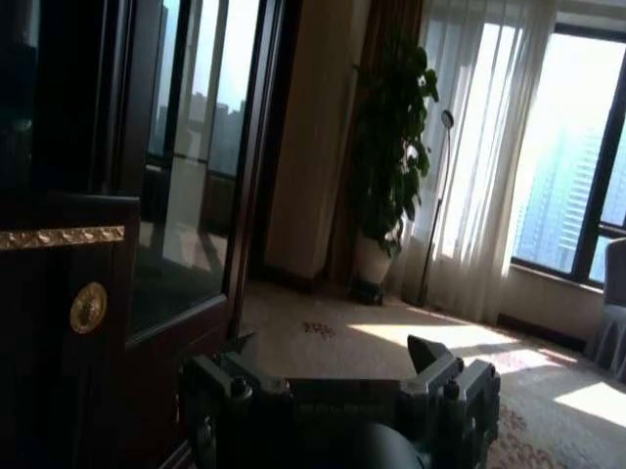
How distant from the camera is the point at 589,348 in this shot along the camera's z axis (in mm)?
2905

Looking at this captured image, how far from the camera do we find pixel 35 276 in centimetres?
29.4

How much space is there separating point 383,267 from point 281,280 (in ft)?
2.803

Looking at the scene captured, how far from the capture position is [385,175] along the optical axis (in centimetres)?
252.1

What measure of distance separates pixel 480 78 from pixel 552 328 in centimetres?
197.2

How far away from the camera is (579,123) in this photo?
10.163 ft

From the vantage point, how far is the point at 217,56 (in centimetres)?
76.8

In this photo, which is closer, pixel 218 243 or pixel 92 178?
pixel 92 178

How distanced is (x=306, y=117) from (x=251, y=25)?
5.135 ft

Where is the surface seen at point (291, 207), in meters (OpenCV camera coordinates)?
(-0.196, -0.183, 2.484)

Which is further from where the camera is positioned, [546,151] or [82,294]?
[546,151]

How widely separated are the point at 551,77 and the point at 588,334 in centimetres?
191.3

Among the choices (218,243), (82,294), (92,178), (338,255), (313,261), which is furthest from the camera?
(338,255)

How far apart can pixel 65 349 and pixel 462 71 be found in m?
3.473

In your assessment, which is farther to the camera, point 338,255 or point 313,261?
point 338,255

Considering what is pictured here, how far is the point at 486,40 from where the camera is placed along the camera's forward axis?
3.032m

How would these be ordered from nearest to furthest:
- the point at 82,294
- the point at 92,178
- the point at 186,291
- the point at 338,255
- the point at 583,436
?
the point at 82,294 → the point at 92,178 → the point at 186,291 → the point at 583,436 → the point at 338,255

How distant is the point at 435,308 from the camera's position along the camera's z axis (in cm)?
312.5

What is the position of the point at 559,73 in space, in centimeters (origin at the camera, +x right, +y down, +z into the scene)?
(237.3, -121.1, 307.9)

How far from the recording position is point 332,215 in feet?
9.580

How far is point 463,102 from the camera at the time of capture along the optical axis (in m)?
3.095

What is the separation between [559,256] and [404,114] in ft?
6.934

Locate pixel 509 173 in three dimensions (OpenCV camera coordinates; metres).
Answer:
(1.844, -0.472, 3.034)
